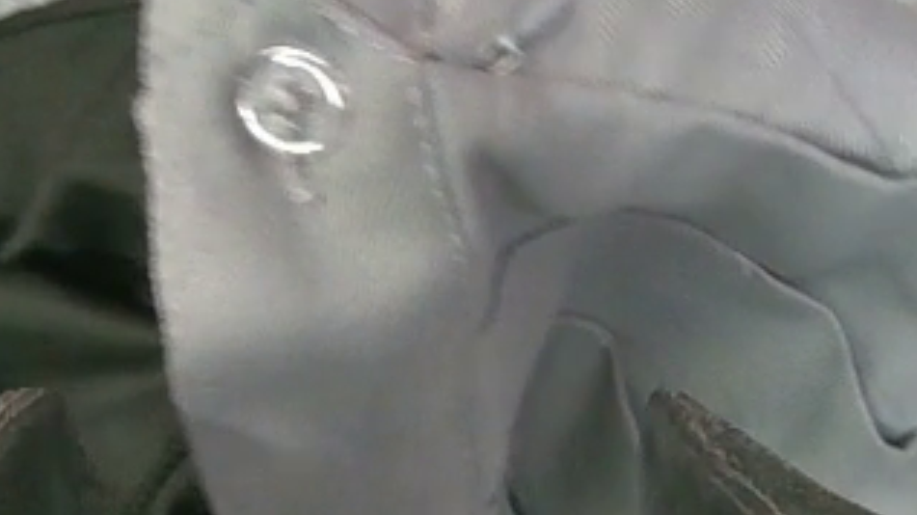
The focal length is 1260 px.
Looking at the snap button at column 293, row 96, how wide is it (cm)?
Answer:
1.5
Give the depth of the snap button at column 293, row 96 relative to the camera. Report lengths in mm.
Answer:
163
